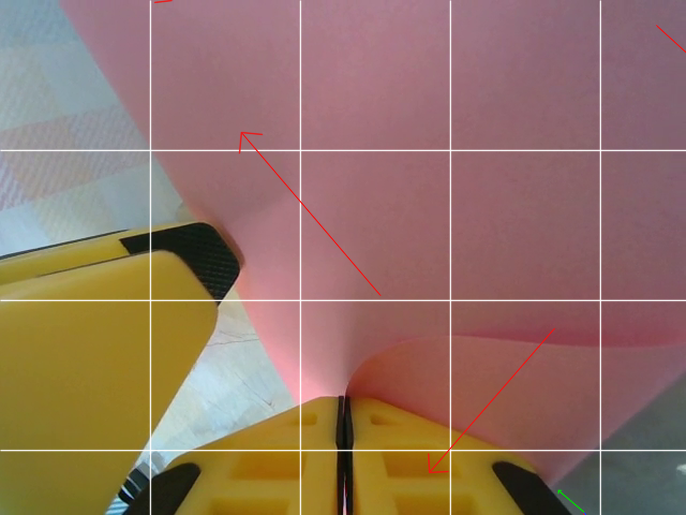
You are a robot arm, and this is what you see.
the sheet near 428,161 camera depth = 5.7 centimetres
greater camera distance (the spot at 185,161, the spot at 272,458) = the spot at 185,161
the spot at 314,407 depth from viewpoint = 8.2 centimetres
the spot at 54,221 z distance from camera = 20.8 centimetres
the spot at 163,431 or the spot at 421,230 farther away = the spot at 163,431
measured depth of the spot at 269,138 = 7.5 centimetres
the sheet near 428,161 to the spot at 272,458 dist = 5.3 centimetres
